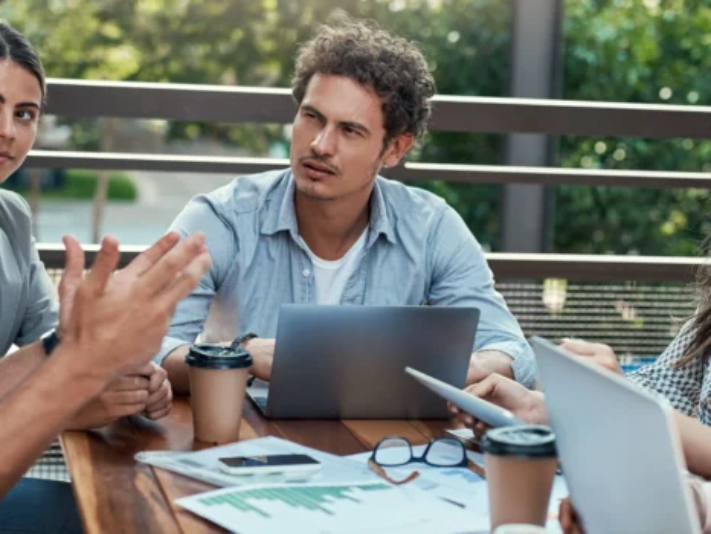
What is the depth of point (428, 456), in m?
1.730
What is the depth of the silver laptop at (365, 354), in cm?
191.1
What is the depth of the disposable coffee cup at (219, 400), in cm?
177.1
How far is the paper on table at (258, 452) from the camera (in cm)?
164.2
